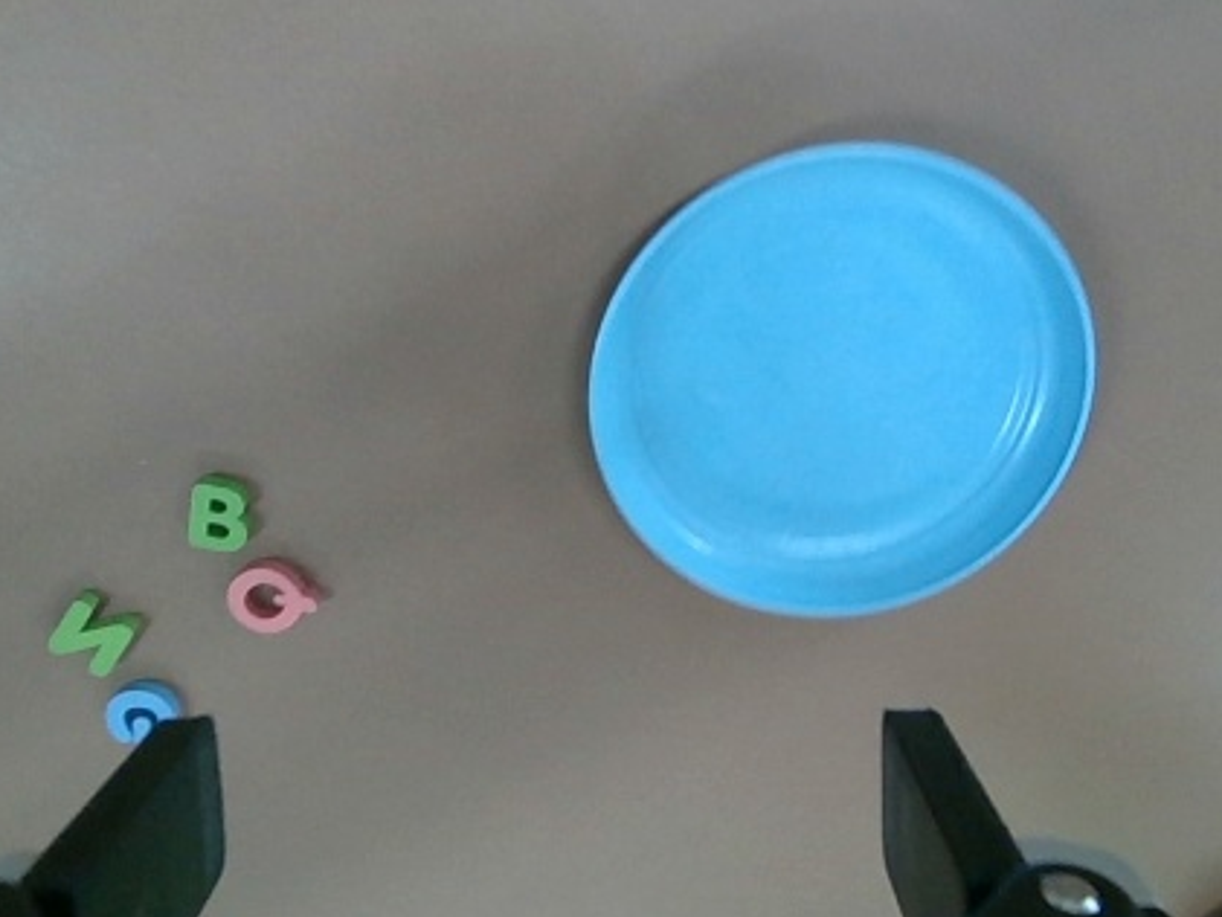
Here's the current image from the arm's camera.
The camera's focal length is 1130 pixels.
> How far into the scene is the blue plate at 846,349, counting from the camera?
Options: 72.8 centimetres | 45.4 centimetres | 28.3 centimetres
45.4 centimetres
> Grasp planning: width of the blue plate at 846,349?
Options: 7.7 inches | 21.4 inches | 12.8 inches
7.7 inches
